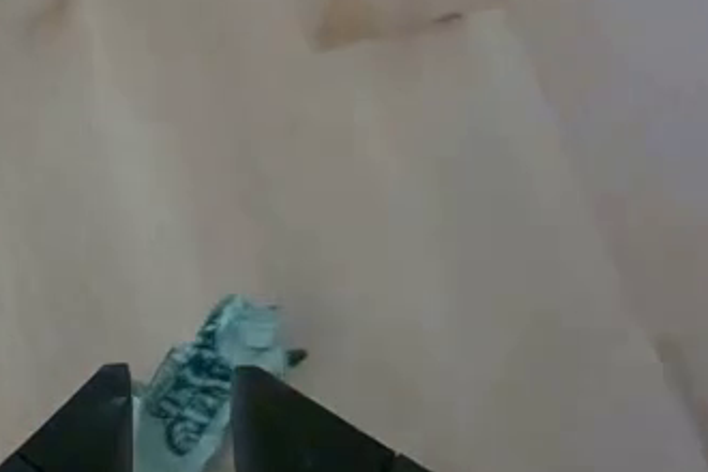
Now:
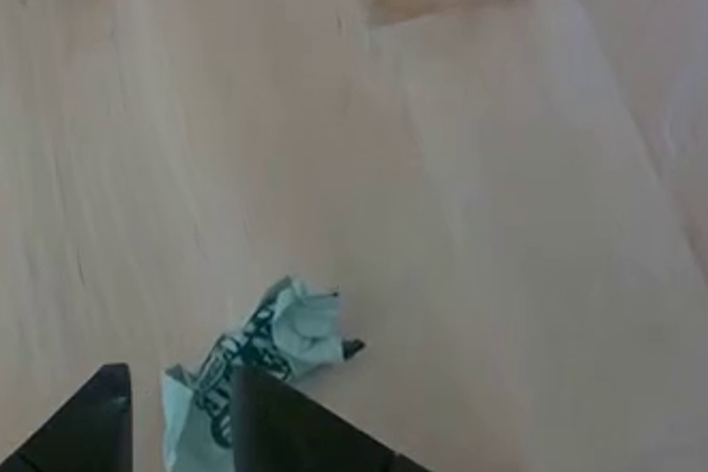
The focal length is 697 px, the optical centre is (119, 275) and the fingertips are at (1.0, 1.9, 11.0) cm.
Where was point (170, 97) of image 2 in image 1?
[126, 124]
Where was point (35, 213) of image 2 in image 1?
[1, 236]
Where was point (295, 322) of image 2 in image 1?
[239, 335]
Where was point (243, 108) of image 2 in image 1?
[193, 133]
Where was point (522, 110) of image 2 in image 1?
[457, 130]
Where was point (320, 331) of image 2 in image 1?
[264, 342]
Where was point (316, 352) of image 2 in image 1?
[261, 362]
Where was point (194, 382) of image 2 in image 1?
[145, 392]
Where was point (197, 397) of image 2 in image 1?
[149, 406]
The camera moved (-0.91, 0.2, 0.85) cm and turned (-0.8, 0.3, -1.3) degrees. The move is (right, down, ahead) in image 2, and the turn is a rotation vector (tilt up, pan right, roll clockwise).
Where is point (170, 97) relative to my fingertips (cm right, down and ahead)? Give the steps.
Same point in image 1: (126, 124)
Lens distortion: small
With the camera's turn undone = (126, 124) rotated by (0.8, -0.3, 1.3) degrees = (126, 114)
Disparity in x = 126 - 170 = -44 px
Pixels from centre = 126 - 119 = 7 px
Depth = (focal length · move right - pixels from centre · move ahead) / disparity = (697 · (-0.91) - 7 · 0.85) / (-44) = (-634.27 - 5.95) / (-44) = -640.22 / (-44) = 14.6 cm
Right of the camera = (x - centre x) · depth / focal length = (170 - 119) · 14.6 / 697 = 1.1 cm
Down from the camera = (y - centre y) · depth / focal length = (97 - 275) · 14.6 / 697 = -3.7 cm
From the fingertips = (right, down, depth) - fingertips = (1.1, -3.7, 14.6) - (1.0, 1.9, 11.0) = (0.1, -5.6, 3.6) cm
Would the fingertips close on that exact spot? no
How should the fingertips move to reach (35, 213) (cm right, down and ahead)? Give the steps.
Same point in image 1: (1, 236)
Lens distortion: small
With the camera's turn undone = (1, 236) rotated by (0.8, -0.3, 1.3) degrees = (-2, 223)
Disparity in x = -2 - 35 = -37 px
Pixels from centre = -2 - 119 = -121 px
Depth = (focal length · move right - pixels from centre · move ahead) / disparity = (697 · (-0.91) - (-121) · 0.85) / (-37) = (-634.27 - (-102.85)) / (-37) = -531.42 / (-37) = 14.4 cm
Right of the camera = (x - centre x) · depth / focal length = (35 - 119) · 14.4 / 697 = -1.7 cm
Down from the camera = (y - centre y) · depth / focal length = (213 - 275) · 14.4 / 697 = -1.3 cm
From the fingertips = (right, down, depth) - fingertips = (-1.7, -1.3, 14.4) - (1.0, 1.9, 11.0) = (-2.7, -3.2, 3.4) cm
Would the fingertips close on that exact spot? no
